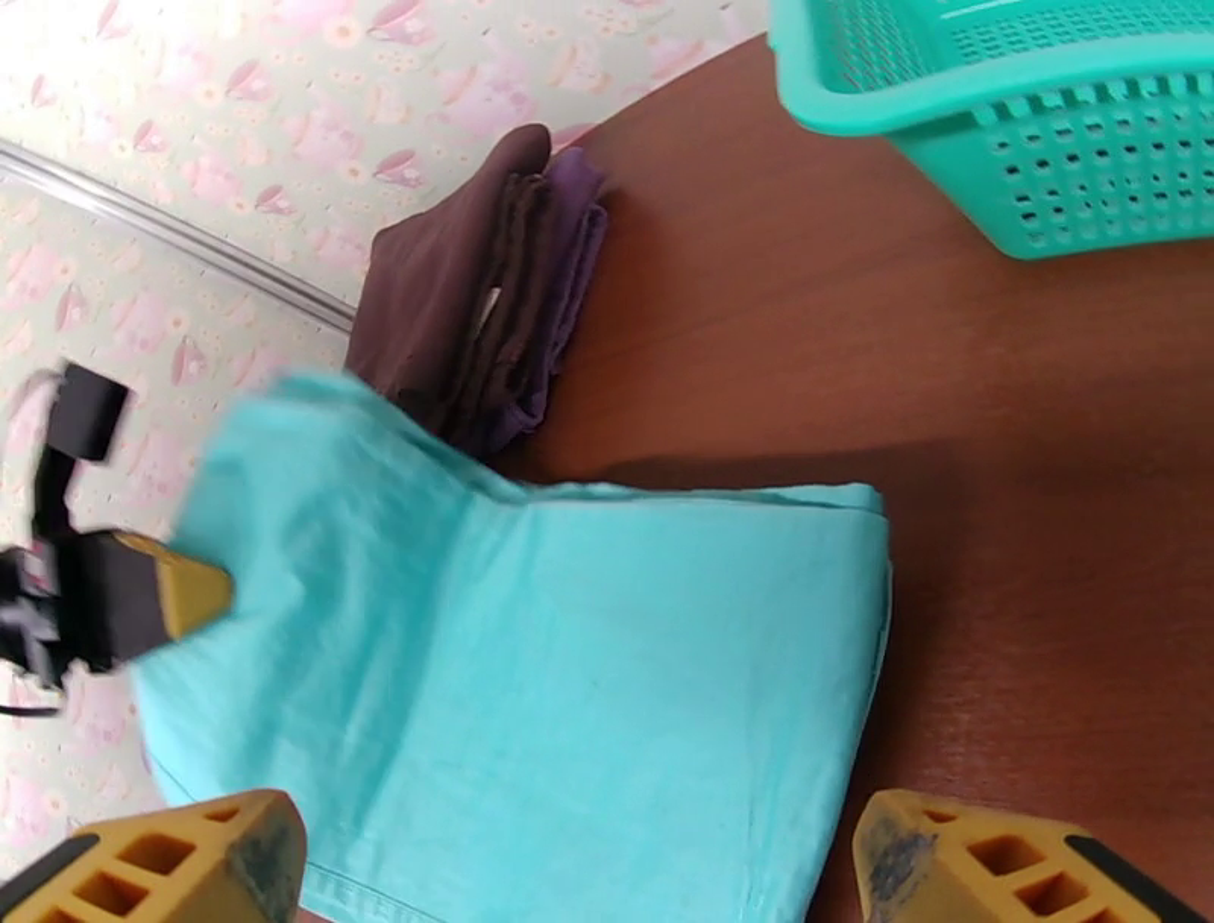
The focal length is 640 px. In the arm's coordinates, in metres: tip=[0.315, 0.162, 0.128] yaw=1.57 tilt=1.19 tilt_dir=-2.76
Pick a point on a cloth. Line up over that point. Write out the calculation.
Cloth: pixel (578, 667)
Going straight down, the gripper lands at: (834, 818)
Gap right in the image: about -0.084 m
Gap up in the image: about 0.062 m
Image right, in the arm's axes = (cos(yaw), sin(yaw)) = (cos(1.57), sin(1.57)) = (0.001, 1.000)
Image up, in the arm's axes = (-sin(yaw), cos(yaw)) = (-1.000, 0.001)
Move = gap right * image right + gap up * image up = -0.084 * (0.001, 1.000) + 0.062 * (-1.000, 0.001) = (-0.062, -0.084) m
Goal = tip + move = (0.315, 0.162) + (-0.062, -0.084) = (0.253, 0.078) m
Distance to move = sqrt((-0.062)^2 + (-0.084)^2) = 0.104 m
Lined up before the move (within 0.02 m)? 0.104 >= 0.02, so no
